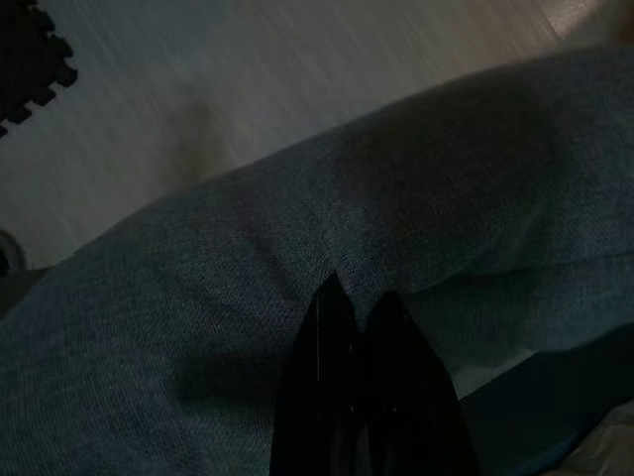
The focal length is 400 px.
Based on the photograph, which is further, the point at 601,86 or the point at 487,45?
the point at 487,45

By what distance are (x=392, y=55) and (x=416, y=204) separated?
599 millimetres

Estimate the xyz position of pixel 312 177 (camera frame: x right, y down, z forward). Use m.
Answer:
(-0.001, -0.014, 0.102)

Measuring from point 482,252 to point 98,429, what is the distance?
0.099 meters

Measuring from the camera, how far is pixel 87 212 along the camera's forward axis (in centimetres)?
63.6

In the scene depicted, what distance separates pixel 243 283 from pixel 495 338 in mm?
67

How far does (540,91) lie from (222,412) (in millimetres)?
110

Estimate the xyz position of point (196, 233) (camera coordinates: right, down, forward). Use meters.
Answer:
(-0.032, 0.000, 0.106)

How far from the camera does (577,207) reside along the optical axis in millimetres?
92

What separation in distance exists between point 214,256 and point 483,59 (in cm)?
64.2

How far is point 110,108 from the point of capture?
639mm

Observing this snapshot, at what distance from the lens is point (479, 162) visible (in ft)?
0.298

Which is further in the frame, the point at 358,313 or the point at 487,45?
the point at 487,45

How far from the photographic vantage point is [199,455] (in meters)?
0.093

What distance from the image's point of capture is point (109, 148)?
64.0 cm

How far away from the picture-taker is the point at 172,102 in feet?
2.073

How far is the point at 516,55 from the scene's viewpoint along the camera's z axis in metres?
0.611

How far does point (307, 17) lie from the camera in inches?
24.77

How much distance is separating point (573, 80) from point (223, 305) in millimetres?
104

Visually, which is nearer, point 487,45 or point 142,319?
point 142,319

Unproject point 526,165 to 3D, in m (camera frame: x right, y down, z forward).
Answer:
(0.048, -0.015, 0.092)
